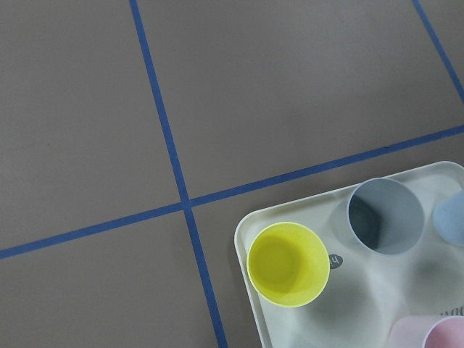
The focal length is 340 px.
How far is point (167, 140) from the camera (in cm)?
42.7
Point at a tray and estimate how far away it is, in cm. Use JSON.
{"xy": [373, 290], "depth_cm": 38.4}
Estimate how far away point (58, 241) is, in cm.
39.1
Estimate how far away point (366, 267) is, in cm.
38.9
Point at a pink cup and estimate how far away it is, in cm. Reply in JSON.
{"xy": [403, 333], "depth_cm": 34.8}
